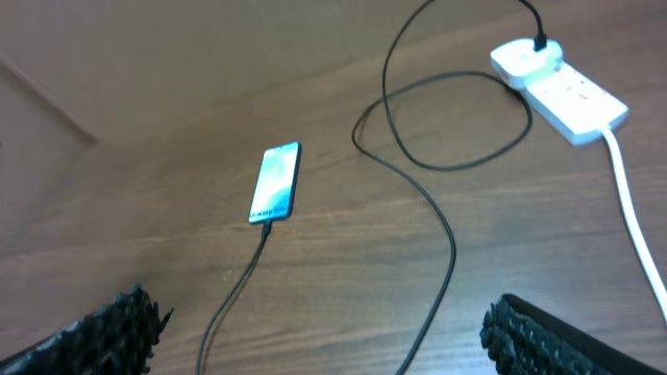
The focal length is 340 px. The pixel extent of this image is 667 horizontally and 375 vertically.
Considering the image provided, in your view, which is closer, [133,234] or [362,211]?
[362,211]

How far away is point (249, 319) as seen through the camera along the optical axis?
43.5 centimetres

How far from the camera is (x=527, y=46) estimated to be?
446mm

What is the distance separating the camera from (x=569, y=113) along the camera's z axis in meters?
0.398

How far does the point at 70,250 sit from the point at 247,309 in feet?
1.716

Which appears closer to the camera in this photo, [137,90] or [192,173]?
[192,173]

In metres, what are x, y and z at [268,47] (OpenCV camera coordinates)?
(-0.131, -0.293, 0.711)

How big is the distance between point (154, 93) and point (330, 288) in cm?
71.2

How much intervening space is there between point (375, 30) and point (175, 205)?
0.518 metres

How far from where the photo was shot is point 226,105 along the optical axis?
820mm

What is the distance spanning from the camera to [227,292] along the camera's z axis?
47.7 cm

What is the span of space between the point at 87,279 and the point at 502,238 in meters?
0.706

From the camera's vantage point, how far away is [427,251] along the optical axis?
0.393 metres

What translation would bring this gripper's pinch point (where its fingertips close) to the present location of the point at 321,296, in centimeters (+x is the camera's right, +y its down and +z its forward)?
(-1.1, 10.0, 31.9)

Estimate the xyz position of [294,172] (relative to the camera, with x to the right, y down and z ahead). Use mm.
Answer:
(-60, -23, 561)

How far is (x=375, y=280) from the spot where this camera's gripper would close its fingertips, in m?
0.317

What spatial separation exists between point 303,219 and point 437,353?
0.252 metres

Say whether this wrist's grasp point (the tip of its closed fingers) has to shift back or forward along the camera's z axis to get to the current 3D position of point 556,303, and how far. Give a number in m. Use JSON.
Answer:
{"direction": "forward", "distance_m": 0.217}

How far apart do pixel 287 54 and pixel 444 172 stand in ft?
1.473

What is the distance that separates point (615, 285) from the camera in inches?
11.90

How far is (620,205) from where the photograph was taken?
1.115ft

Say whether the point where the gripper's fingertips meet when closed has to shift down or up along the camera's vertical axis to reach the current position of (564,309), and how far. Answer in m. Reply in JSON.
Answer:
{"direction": "down", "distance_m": 0.079}

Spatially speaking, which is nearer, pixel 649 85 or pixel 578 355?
pixel 578 355

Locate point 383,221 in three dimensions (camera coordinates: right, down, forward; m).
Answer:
(0.069, 0.046, 0.443)

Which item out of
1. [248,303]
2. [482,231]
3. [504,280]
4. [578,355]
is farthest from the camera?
[248,303]

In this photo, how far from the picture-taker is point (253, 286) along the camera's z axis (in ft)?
1.521

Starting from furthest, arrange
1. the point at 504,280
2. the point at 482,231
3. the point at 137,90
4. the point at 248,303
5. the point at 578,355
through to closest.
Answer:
the point at 137,90, the point at 248,303, the point at 482,231, the point at 504,280, the point at 578,355
